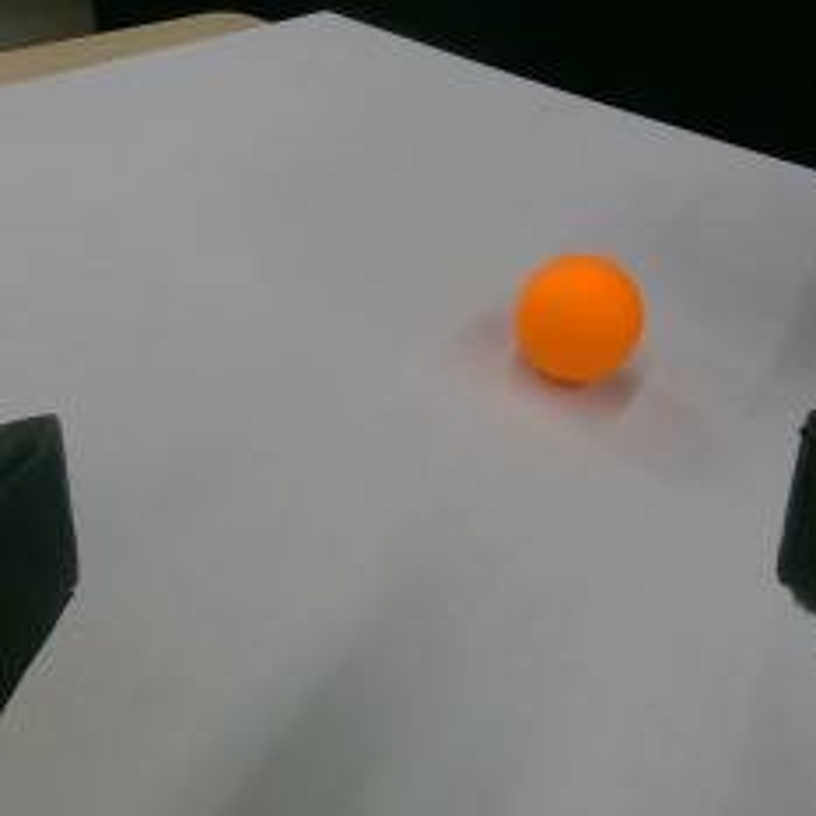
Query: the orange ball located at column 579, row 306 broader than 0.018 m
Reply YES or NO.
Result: YES
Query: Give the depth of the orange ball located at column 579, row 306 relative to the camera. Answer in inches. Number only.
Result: 9.0
